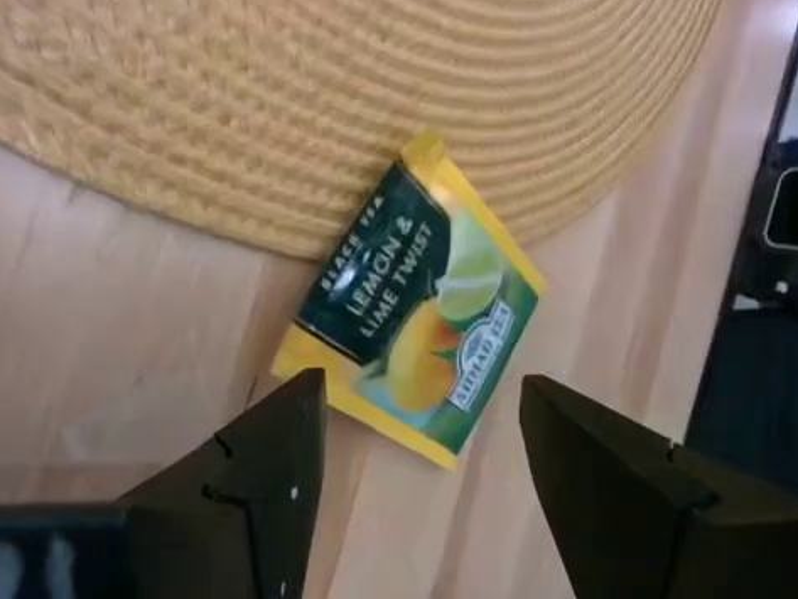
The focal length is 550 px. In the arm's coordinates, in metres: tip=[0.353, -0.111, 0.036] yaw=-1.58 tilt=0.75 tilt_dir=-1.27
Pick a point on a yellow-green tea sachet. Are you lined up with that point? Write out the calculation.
Yellow-green tea sachet: pixel (410, 302)
Spot straight below the gripper: (362, 374)
Error right in the picture ≈ 0.013 m
Error up in the picture ≈ 0.016 m
Picture right, in the arm's axes = (cos(yaw), sin(yaw)) = (cos(-1.58), sin(-1.58)) = (-0.009, -1.000)
Picture up, in the arm's axes = (-sin(yaw), cos(yaw)) = (1.000, -0.009)
Move = error right · picture right + error up · picture up = 0.013 · (-0.009, -1.000) + 0.016 · (1.000, -0.009) = (0.016, -0.013) m
Target = tip + move = (0.353, -0.111) + (0.016, -0.013) = (0.369, -0.124) m
Length of the move = √(0.016² + (-0.013)²) = 0.021 m
Lined up (within 0.02 m)? 0.021 ≥ 0.02, so no
